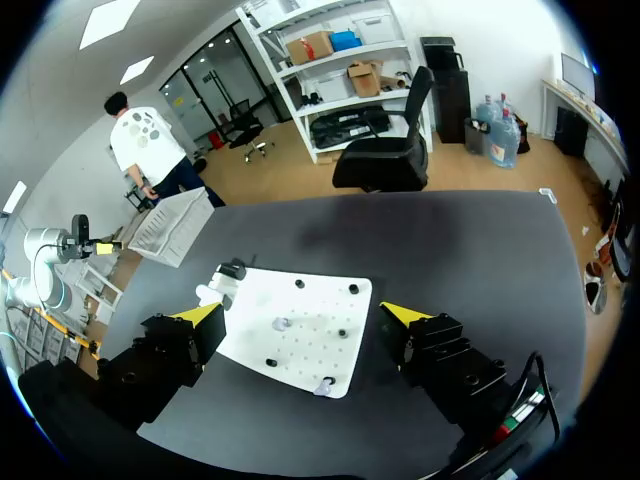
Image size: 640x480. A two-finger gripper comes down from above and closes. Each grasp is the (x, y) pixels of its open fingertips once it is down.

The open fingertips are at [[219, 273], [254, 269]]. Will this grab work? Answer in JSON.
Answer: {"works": true}

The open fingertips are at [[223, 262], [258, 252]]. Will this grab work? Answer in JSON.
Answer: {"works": false, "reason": "misses"}

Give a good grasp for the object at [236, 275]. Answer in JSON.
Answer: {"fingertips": [[229, 284], [239, 264]]}

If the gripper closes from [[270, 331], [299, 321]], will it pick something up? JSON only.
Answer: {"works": true}

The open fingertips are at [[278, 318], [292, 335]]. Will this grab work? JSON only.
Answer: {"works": true}

